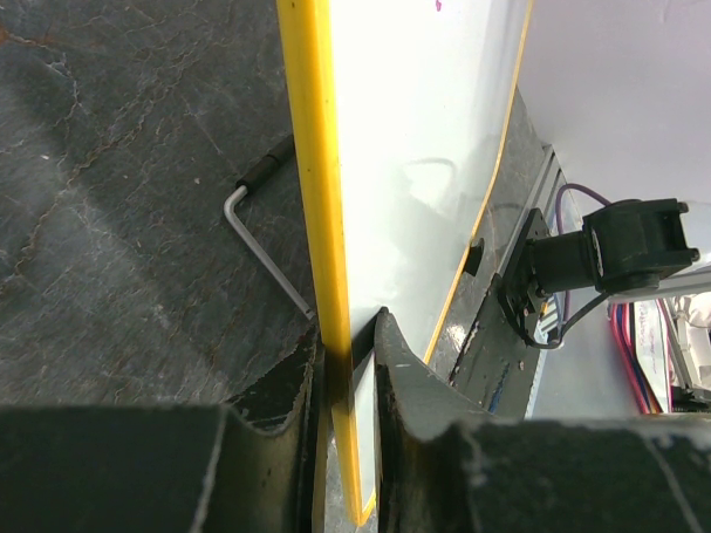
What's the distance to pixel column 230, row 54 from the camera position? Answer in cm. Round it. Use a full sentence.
Relative to the camera, pixel column 230, row 54 sits at a depth of 25 cm.
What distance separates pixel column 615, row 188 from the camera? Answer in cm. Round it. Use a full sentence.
Measured from the camera, pixel column 615, row 188 is 75 cm away.
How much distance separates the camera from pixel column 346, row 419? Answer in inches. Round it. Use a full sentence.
From the viewpoint of this photo, pixel column 346, row 419 is 5 in away.
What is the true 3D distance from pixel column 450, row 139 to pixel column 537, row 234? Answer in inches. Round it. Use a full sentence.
The Euclidean distance from pixel column 450, row 139 to pixel column 537, row 234 measures 16 in.
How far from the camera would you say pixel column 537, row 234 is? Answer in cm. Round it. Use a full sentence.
The depth of pixel column 537, row 234 is 57 cm.
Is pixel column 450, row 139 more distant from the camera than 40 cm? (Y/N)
N
